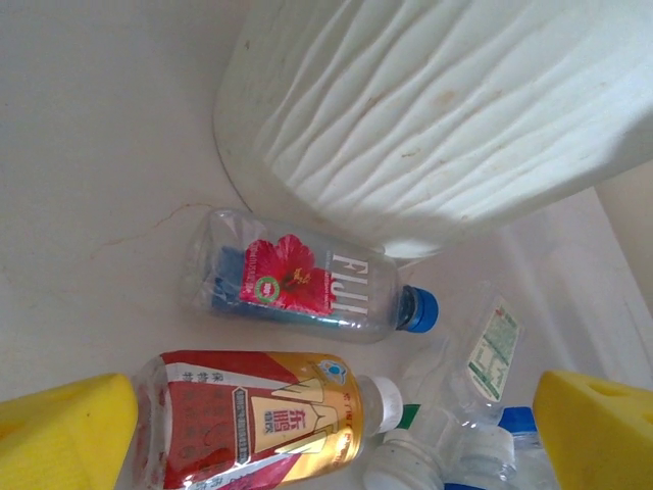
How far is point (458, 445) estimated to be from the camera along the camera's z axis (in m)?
0.242

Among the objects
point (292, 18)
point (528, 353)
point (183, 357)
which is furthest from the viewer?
point (528, 353)

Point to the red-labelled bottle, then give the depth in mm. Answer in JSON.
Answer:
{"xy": [255, 419], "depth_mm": 158}

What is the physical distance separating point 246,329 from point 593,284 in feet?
1.658

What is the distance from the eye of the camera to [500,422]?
0.271m

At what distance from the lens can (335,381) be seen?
0.616 feet

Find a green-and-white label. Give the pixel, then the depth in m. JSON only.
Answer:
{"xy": [480, 357], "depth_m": 0.249}

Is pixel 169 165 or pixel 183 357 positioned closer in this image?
pixel 183 357

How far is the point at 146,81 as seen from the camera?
0.885 ft

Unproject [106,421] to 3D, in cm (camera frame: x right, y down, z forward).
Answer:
(-4.7, 3.8, 8.5)

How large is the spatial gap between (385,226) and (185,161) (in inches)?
5.35

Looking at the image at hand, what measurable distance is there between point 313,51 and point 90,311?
0.532ft

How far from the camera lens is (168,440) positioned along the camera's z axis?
139 millimetres

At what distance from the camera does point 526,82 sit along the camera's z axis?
0.462 feet

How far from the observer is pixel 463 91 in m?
0.152

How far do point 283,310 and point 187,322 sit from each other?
0.059 m

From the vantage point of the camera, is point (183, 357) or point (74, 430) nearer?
point (74, 430)

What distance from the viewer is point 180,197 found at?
0.809 ft

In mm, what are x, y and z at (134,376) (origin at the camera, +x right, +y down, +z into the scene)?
(-92, 63, 189)
